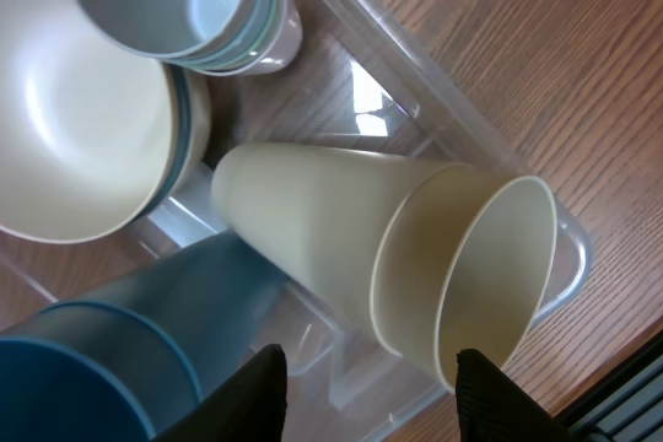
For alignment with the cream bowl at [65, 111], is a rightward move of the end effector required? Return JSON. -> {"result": false}
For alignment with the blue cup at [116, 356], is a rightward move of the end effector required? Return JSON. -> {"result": false}
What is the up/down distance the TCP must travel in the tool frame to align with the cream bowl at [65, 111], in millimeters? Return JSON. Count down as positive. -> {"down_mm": -18}
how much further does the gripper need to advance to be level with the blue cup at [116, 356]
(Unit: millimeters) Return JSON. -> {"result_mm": 36}
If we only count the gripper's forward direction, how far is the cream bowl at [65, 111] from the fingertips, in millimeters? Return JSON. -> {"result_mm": 223}
